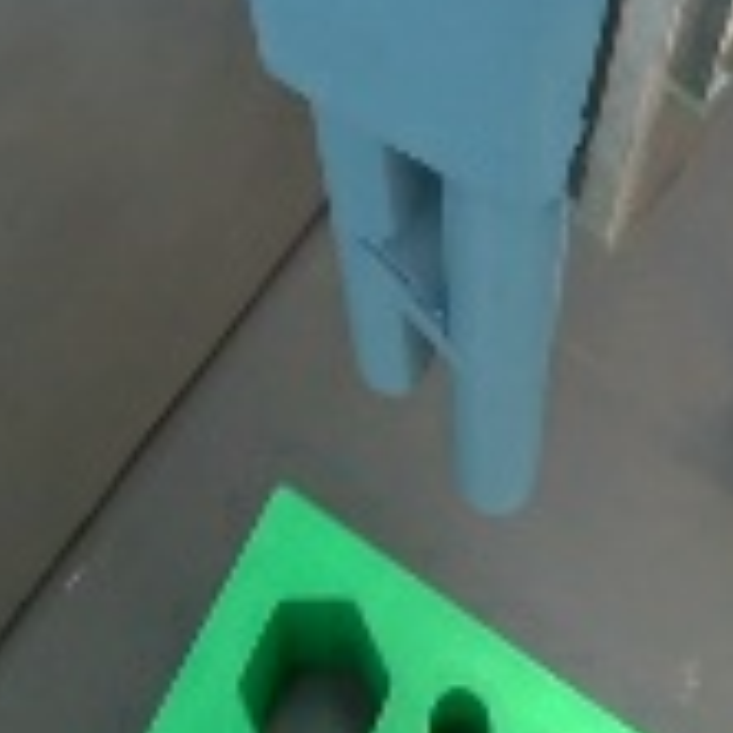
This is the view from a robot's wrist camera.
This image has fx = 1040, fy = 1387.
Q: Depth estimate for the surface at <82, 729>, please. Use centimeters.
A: That's 42.4 centimeters.
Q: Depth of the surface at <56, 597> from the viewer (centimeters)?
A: I'd say 44.7 centimeters.
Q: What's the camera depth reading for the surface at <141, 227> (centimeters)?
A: That's 46.3 centimeters.
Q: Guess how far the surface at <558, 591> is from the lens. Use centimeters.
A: 44.2 centimeters from the camera.
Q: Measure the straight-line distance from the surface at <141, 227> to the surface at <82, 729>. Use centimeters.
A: About 15.9 centimeters apart.
